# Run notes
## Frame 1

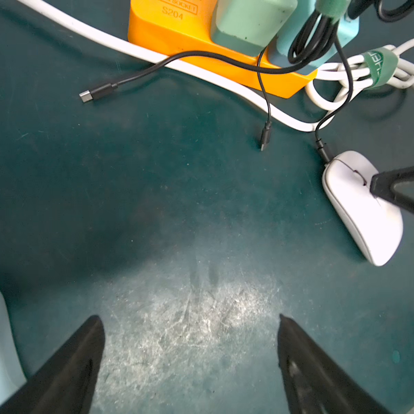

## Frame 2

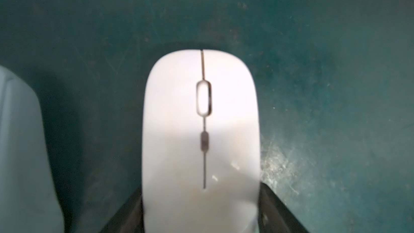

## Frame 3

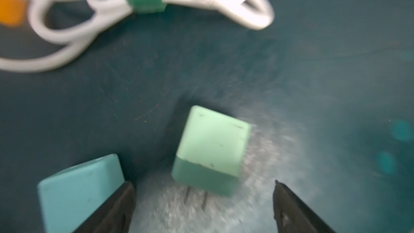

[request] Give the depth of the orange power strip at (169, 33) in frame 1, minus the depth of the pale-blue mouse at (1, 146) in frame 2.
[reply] 98 millimeters
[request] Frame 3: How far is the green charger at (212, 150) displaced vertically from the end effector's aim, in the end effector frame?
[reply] 17 millimeters up
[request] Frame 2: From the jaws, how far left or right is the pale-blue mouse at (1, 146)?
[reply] 80 millimeters to the left
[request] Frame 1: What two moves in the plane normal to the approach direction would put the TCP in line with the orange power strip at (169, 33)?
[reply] 14 millimeters to the left / 113 millimeters up
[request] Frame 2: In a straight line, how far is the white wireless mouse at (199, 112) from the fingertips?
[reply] 49 millimeters
